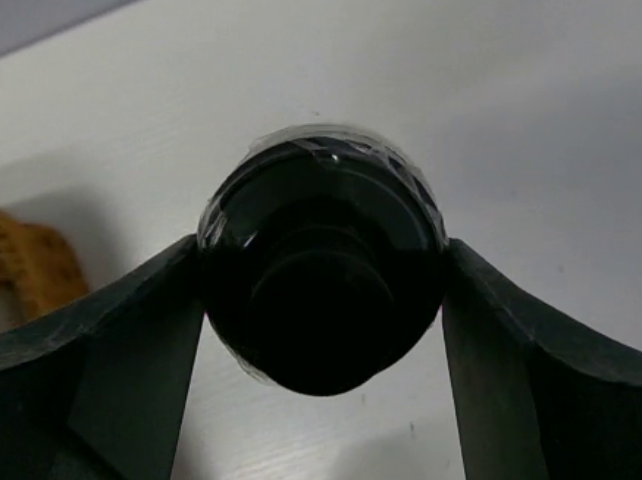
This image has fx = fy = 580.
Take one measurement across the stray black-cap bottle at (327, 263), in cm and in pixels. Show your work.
Actual size ≈ 5.7 cm
Edges: (236, 171), (411, 347)
Size in the image = √((411 - 236)² + (347 - 171)²) = 248 px
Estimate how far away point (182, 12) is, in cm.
37.9
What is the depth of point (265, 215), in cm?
12.9
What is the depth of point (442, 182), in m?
0.36
